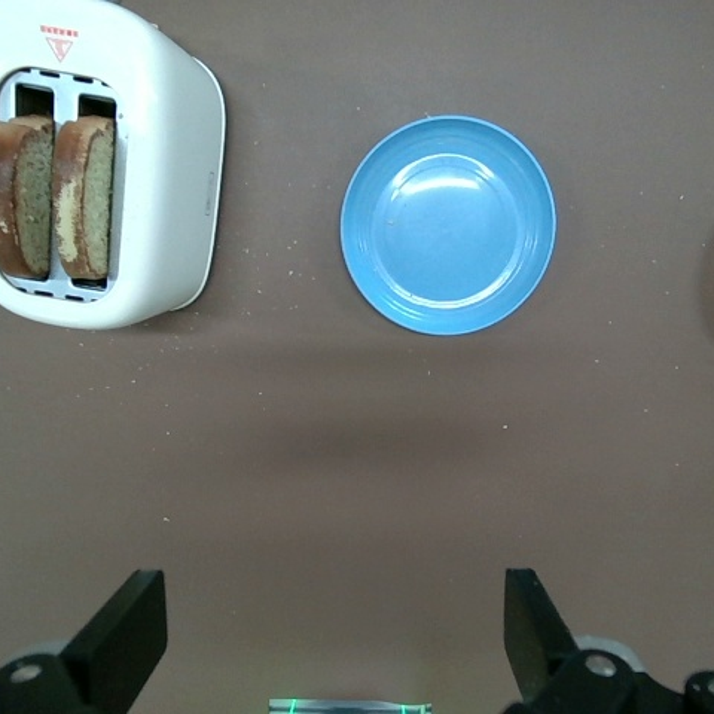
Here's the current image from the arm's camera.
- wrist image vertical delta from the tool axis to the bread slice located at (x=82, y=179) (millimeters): up: 158
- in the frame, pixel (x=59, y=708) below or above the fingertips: below
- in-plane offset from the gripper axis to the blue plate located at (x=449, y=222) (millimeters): right: 81, up: 162
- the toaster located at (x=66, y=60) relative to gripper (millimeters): left: 191, up: 241, forward: 229
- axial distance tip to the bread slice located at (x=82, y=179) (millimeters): 201
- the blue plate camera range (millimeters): 547
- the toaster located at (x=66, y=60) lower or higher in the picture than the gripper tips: higher
